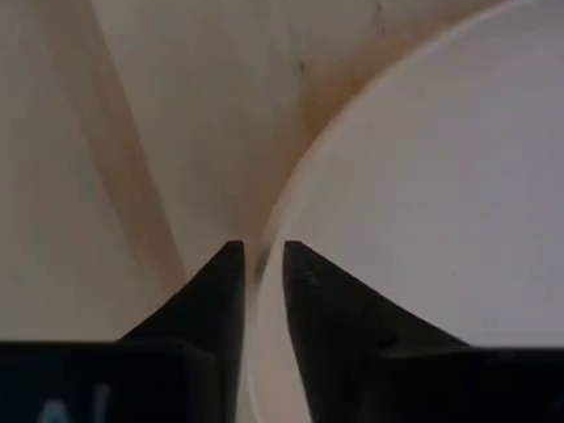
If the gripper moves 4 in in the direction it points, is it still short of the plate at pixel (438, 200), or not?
no

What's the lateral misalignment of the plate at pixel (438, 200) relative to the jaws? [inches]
right: 2.4

